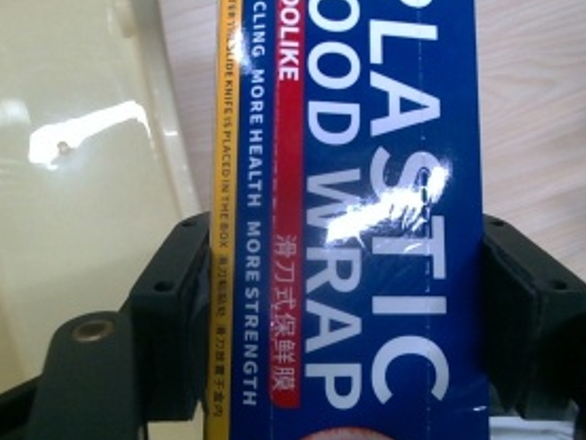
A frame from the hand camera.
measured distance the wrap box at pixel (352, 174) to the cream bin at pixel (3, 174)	13 in
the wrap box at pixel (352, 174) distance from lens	4 in
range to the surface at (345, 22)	4 in
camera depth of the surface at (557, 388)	3 in
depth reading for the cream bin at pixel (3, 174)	13 in
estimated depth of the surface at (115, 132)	13 in
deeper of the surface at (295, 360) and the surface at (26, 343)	The surface at (26, 343)
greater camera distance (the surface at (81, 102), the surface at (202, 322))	The surface at (81, 102)
